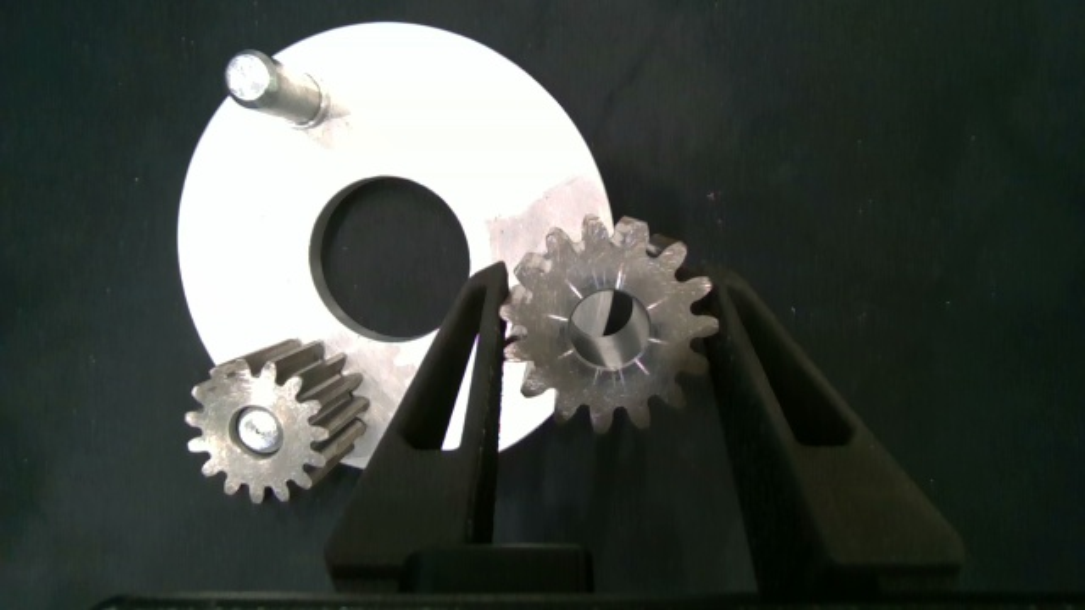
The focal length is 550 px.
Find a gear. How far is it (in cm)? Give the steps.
Location: (277, 421)
Opposite edges: (242, 357), (315, 483)
Span in pixels = sqrt((315 - 242)^2 + (483 - 357)^2) = 146 px
Physical span ≈ 4.0 cm
Distance = focal length * physical span / span in pixels = 550 * 4.0 / 146 = 15.1 cm
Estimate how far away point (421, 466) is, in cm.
7.3
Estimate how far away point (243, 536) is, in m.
0.195
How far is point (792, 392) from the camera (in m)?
0.089
